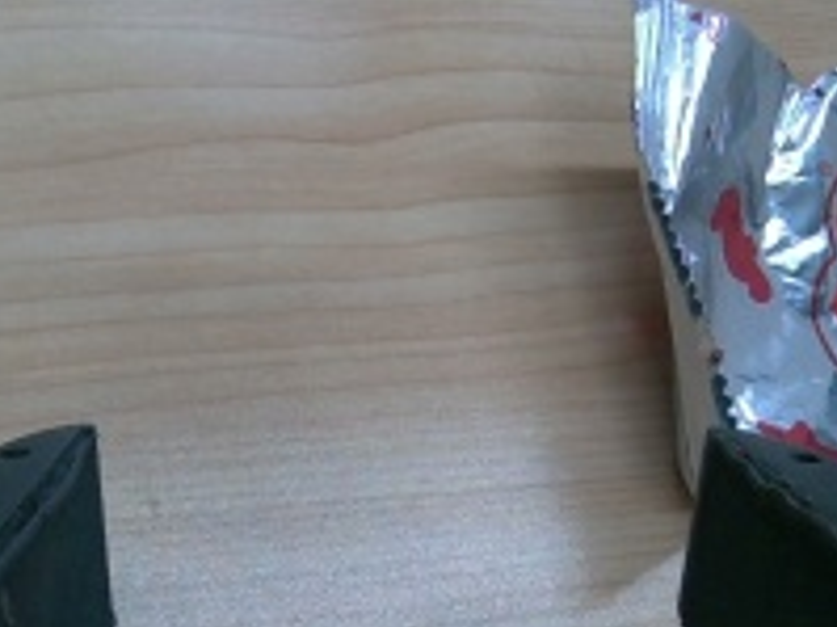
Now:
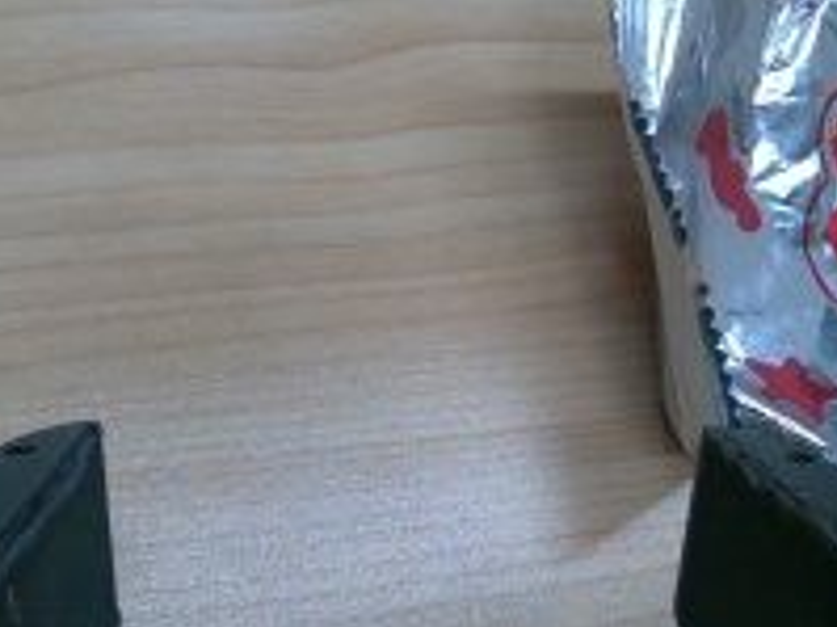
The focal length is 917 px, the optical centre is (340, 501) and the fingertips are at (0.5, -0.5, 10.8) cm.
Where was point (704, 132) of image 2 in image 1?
[718, 209]
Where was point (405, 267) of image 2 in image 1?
[436, 329]
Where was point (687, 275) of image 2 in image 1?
[701, 345]
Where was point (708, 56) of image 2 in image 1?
[722, 140]
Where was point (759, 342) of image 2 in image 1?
[769, 406]
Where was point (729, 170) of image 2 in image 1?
[742, 244]
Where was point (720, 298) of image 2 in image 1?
[732, 365]
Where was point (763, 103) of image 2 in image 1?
[774, 182]
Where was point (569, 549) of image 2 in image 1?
[587, 599]
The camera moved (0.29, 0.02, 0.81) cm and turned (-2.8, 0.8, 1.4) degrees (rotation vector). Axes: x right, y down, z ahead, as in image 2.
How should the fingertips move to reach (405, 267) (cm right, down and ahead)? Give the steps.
Same point in image 1: (436, 329)
Lens distortion: small
Without the rotation = (436, 329) rotated by (2.8, -0.8, -1.4) degrees = (419, 280)
Disparity in x = 419 - 405 = 14 px
Pixels from centre = 419 - 340 = 79 px
Depth = (focal length * move right - pixels from centre * move ahead) / disparity = (917 * 0.29 - 79 * 0.81) / 14 = (265.93 - 63.99) / 14 = 201.94 / 14 = 14.4 cm
Right of the camera = (x - centre x) * depth / focal length = (405 - 340) * 14.4 / 917 = 1.0 cm
Down from the camera = (y - centre y) * depth / focal length = (267 - 501) * 14.4 / 917 = -3.7 cm
Offset = (right, down, depth) - fingertips = (1.0, -3.7, 14.4) - (0.5, -0.5, 10.8) = (0.5, -3.2, 3.6) cm
Between the fingers? no
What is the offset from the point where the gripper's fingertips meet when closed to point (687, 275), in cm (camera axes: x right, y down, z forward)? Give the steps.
Same point in image 1: (701, 345)
Lens distortion: small
Without the rotation = (701, 345) rotated by (2.8, -0.8, -1.4) degrees = (685, 291)
Disparity in y = 291 - 275 = 16 px
Pixels from centre = 291 - 501 = -210 px
Depth = (focal length * move down - pixels from centre * move ahead) / disparity = (917 * 0.02 - (-210) * 0.81) / 16 = (18.34 - (-170.1)) / 16 = 188.44 / 16 = 11.8 cm
Right of the camera = (x - centre x) * depth / focal length = (687 - 340) * 11.8 / 917 = 4.5 cm
Down from the camera = (y - centre y) * depth / focal length = (275 - 501) * 11.8 / 917 = -2.9 cm
Offset = (right, down, depth) - fingertips = (4.5, -2.9, 11.8) - (0.5, -0.5, 10.8) = (4.0, -2.4, 1.0) cm
Between the fingers? no
